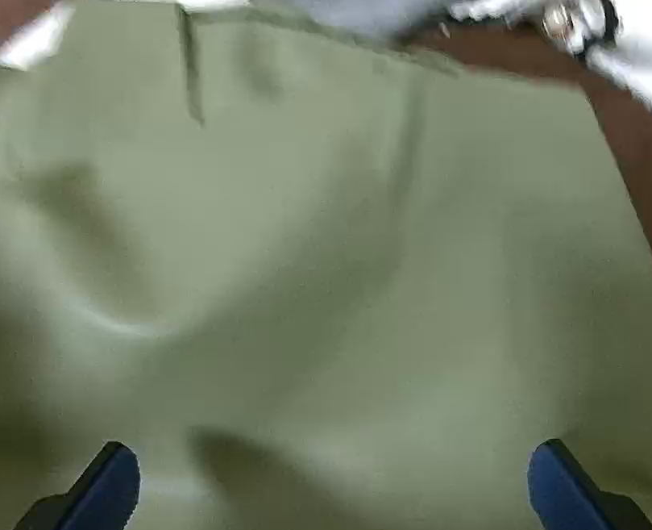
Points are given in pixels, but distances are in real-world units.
Q1. How far from point (490, 110) is point (571, 379)? Answer in a sentence.
A1. They're about 7.8 centimeters apart.

Q2. What's the z-distance of point (571, 379) from the camera? Tell me briefly.
A2. Around 11.3 centimeters.

Q3. Tell me the distance from the viewpoint to point (490, 110). Tell me briefly.
A3. About 13.4 centimeters.

